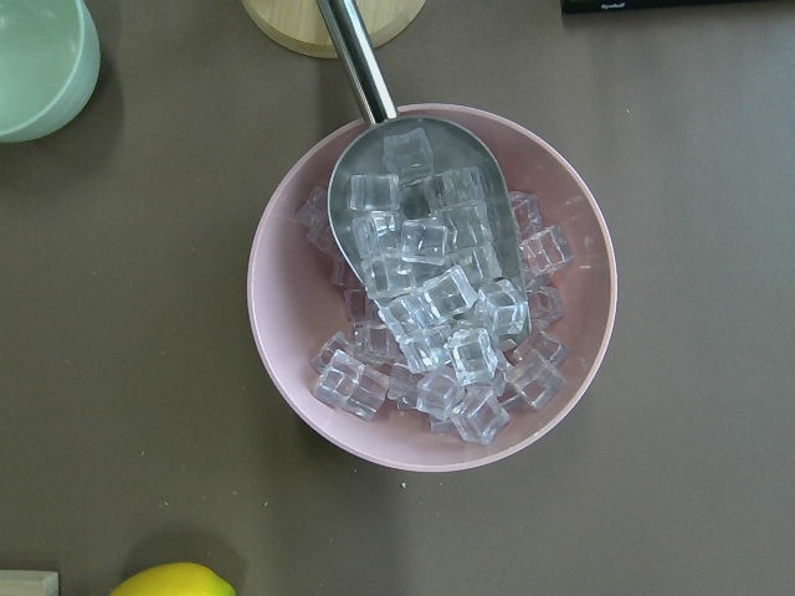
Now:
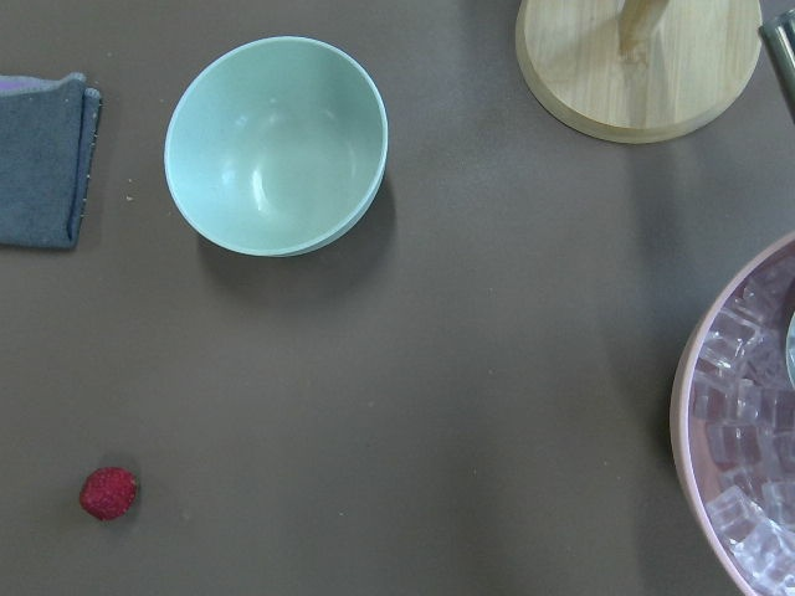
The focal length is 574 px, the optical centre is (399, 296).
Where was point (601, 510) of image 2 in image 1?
hidden
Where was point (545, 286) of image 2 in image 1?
[242, 177]
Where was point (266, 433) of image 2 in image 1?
[8, 295]
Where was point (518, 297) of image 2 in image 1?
[219, 186]
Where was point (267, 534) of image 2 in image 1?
[7, 376]
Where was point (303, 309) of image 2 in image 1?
[42, 192]
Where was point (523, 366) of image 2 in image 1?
[219, 243]
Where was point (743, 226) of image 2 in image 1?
hidden
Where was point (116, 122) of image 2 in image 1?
out of view
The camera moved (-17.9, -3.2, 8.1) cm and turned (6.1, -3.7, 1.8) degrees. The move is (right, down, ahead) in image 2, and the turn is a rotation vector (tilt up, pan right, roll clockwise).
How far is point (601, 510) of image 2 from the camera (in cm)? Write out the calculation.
Match in image 1: hidden, so can't triangulate
Estimated depth ~ 32.8 cm
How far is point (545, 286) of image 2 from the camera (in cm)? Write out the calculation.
Match in image 1: (242, 177)
Lens distortion: small
Corrected for the turn = (242, 177) rotated by (-6.1, 3.7, -1.8) degrees = (281, 245)
Shift in x = 281 - 545 = -264 px
Pixels from centre = 281 - 399 = -118 px
Depth = (focal length * move right - pixels from centre * move ahead) / shift = (574 * (-17.9) - (-118) * 8.1) / (-264) = (-10274.6 - (-955.8)) / (-264) = -9318.8 / (-264) = 35.3 cm
